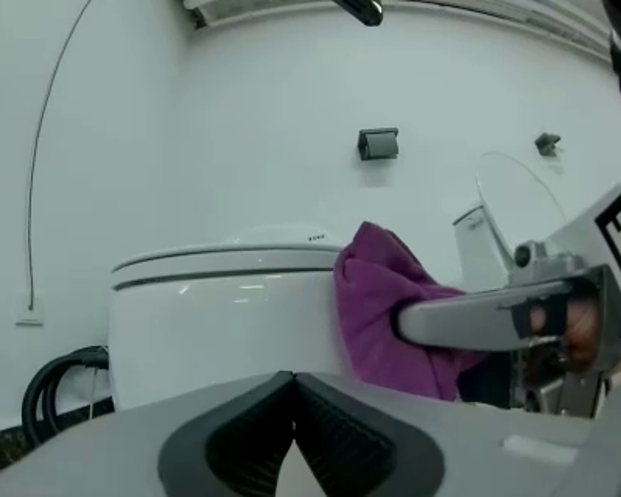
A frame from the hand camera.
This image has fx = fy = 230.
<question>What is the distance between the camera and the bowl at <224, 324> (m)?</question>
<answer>About 0.143 metres</answer>
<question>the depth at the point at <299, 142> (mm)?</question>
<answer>About 1090 millimetres</answer>
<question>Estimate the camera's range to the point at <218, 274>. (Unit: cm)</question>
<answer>About 14.6 centimetres</answer>
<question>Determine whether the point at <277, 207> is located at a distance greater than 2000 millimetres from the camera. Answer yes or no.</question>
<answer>No</answer>
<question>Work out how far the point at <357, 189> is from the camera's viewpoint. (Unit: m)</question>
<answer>About 1.020 metres</answer>
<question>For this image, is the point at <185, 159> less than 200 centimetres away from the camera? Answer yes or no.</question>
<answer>Yes</answer>
